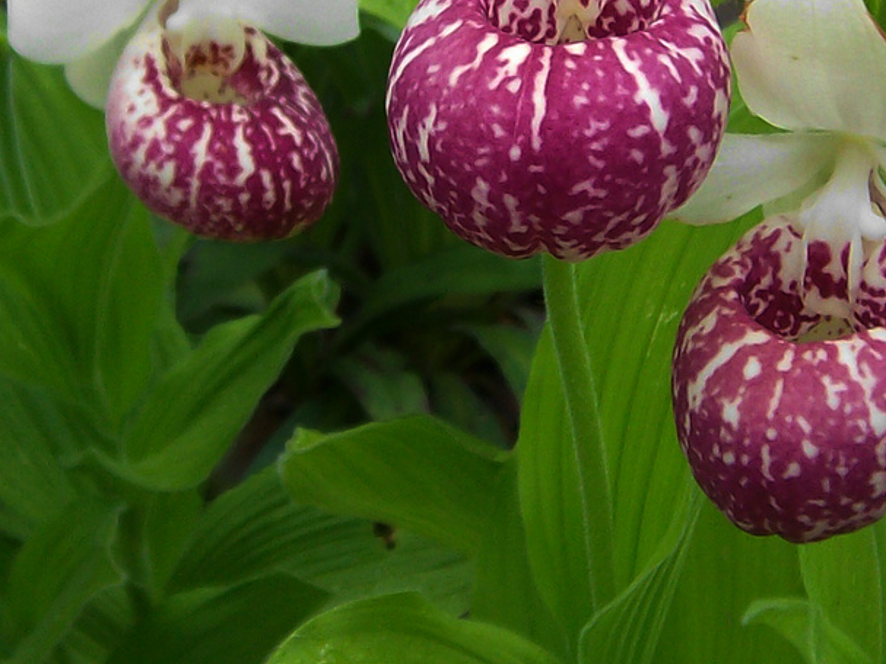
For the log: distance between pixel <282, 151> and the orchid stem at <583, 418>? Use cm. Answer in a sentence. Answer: The Euclidean distance from pixel <282, 151> to the orchid stem at <583, 418> measures 9.0 cm.
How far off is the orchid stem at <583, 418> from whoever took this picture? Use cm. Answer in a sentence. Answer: The z-distance from the camera to the orchid stem at <583, 418> is 32.3 cm.
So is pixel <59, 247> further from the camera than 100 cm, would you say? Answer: no
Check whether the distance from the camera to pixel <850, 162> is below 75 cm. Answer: yes
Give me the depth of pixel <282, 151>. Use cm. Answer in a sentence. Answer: Relative to the camera, pixel <282, 151> sits at a depth of 38.8 cm.
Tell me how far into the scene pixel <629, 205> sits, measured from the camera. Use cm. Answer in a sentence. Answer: From the lens, pixel <629, 205> is about 27.0 cm away.
